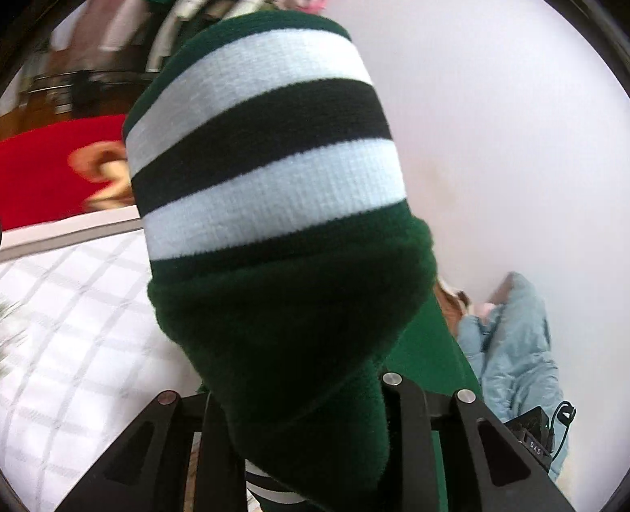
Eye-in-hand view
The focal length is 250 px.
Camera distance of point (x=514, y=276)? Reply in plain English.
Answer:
Point (x=514, y=276) appears at a camera distance of 81.1 cm.
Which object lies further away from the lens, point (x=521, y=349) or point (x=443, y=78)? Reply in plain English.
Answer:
Checking point (x=521, y=349) against point (x=443, y=78), the farther from the camera turns out to be point (x=443, y=78).
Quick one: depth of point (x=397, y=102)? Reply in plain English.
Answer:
Seen from the camera, point (x=397, y=102) lies at a depth of 94.3 cm.
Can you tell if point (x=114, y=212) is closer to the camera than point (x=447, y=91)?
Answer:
Yes
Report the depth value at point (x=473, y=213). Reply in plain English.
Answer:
The range from the camera to point (x=473, y=213) is 88.9 cm.
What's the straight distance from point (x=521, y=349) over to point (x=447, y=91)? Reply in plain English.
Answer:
Taking depth into account, point (x=521, y=349) and point (x=447, y=91) are 108.0 cm apart.
